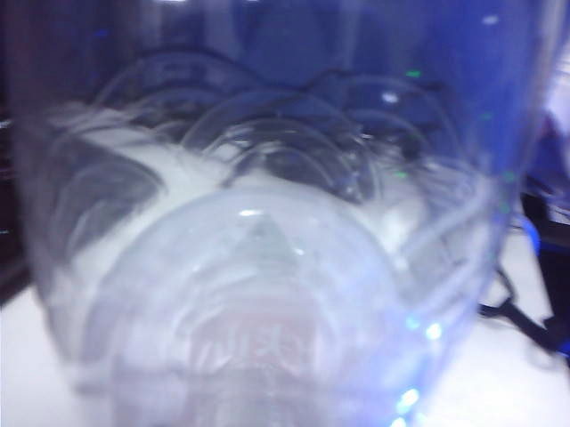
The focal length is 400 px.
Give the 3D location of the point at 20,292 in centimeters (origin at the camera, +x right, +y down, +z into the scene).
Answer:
(-14.5, 4.1, 21.6)

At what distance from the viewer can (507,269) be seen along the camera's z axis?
0.958 ft

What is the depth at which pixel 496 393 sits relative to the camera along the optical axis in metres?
0.214

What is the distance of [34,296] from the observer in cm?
21.6

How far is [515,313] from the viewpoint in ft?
0.835

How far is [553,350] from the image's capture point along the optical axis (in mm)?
237

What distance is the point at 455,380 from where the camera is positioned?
21.7 centimetres

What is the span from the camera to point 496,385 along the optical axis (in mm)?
218

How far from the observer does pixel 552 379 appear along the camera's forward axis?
8.83 inches

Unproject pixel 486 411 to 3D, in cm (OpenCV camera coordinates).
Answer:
(9.8, 9.9, 20.5)

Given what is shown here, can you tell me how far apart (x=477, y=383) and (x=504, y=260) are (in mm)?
117

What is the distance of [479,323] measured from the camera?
0.252 meters

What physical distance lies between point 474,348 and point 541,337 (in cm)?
4.4

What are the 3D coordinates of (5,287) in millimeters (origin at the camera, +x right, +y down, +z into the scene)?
(-150, 38, 212)
